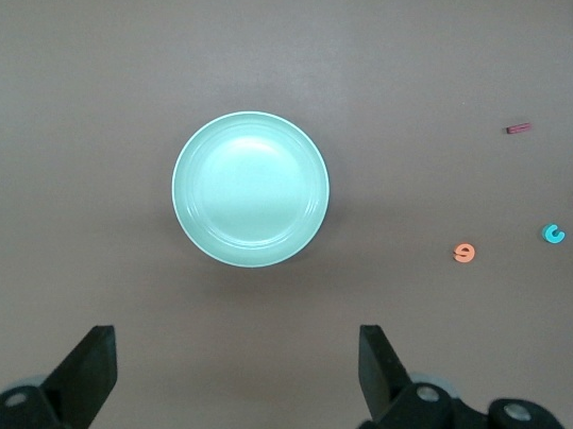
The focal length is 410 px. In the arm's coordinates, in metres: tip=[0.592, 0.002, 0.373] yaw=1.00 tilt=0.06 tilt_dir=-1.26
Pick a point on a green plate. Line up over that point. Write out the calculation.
Green plate: at (251, 187)
Going straight down, the gripper lands at: (268, 188)
Error right in the image ~ -0.022 m
Error up in the image ~ 0.001 m
Image right, in the arm's axes = (cos(yaw), sin(yaw)) = (cos(1.00), sin(1.00)) = (0.540, 0.841)
Image up, in the arm's axes = (-sin(yaw), cos(yaw)) = (-0.841, 0.540)
Move = error right * image right + error up * image up = -0.022 * (0.540, 0.841) + 0.001 * (-0.841, 0.540) = (-0.013, -0.018) m
Goal = tip + move = (0.592, 0.002) + (-0.013, -0.018) = (0.579, -0.016) m
Distance to move = sqrt((-0.013)**2 + (-0.018)**2) = 0.022 m
Lined up already (within 0.02 m)? 0.022 >= 0.02, so no
